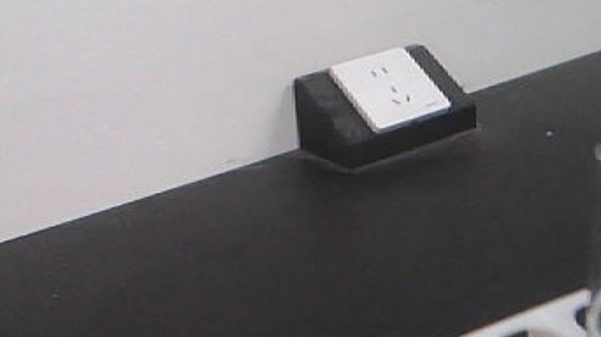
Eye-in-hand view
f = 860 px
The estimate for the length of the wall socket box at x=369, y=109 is 154 mm.
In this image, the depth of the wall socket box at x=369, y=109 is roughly 775 mm.
